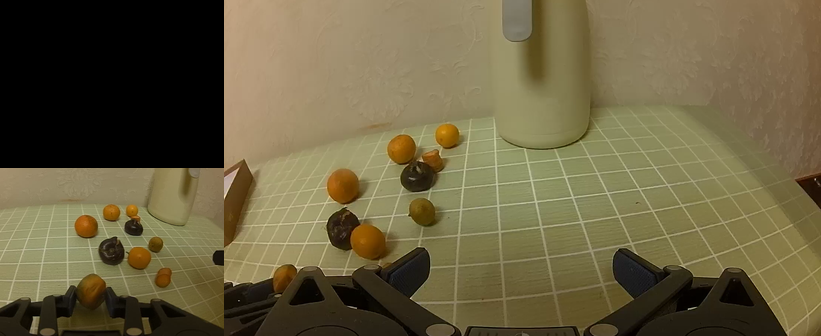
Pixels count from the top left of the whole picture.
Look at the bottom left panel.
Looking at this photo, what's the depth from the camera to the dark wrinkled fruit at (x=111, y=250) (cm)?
20.4
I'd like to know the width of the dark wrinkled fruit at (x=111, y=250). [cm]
3.7
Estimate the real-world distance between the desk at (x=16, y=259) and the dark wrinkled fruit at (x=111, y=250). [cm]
14.5
